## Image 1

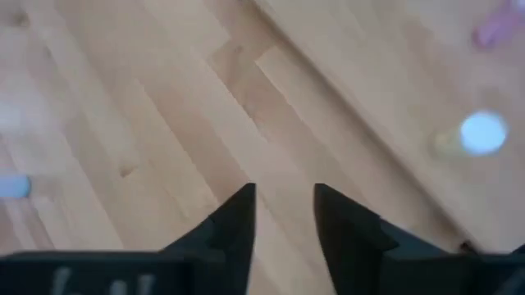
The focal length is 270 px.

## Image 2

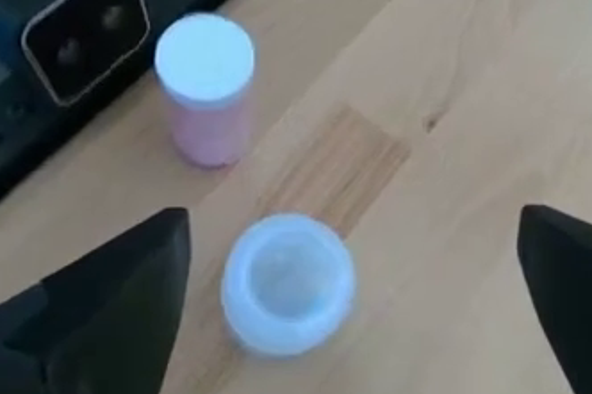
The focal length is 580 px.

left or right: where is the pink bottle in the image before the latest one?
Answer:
right
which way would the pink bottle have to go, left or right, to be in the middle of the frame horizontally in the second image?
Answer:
right
